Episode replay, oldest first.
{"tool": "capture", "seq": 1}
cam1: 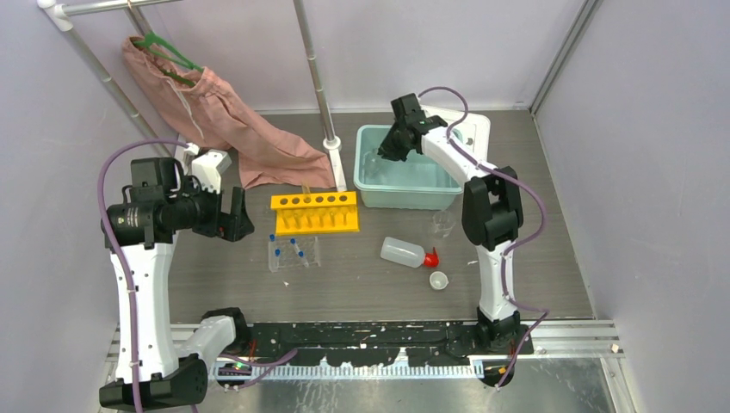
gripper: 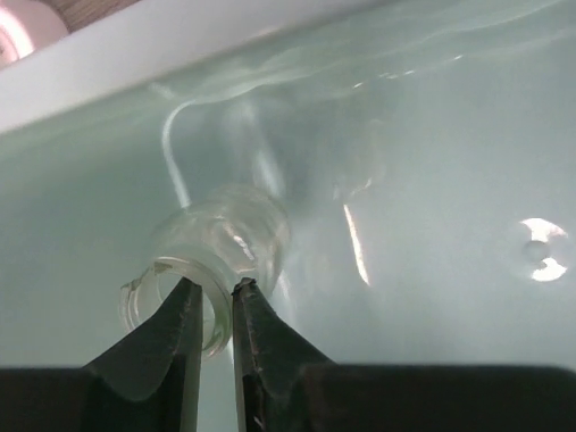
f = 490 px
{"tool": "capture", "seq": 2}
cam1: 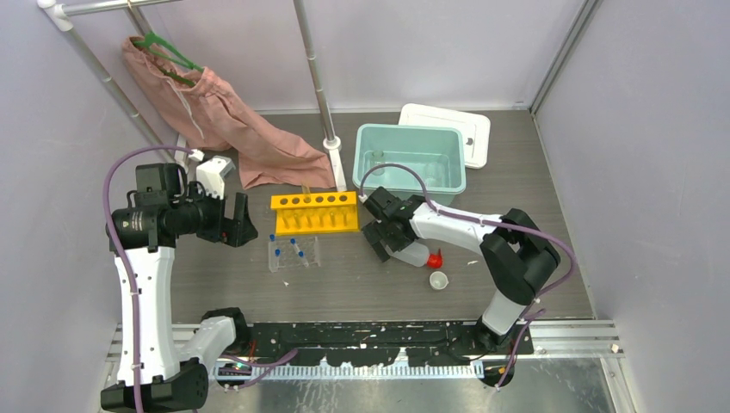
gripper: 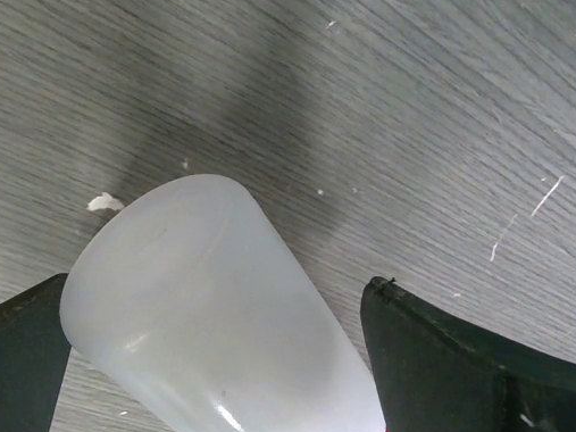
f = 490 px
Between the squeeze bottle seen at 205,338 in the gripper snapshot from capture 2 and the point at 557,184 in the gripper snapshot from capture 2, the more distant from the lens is the point at 557,184 in the gripper snapshot from capture 2.
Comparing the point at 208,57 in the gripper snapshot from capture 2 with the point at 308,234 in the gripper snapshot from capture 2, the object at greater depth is the point at 308,234 in the gripper snapshot from capture 2.
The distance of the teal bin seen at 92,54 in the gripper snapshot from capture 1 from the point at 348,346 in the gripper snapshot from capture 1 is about twenty-one centimetres.
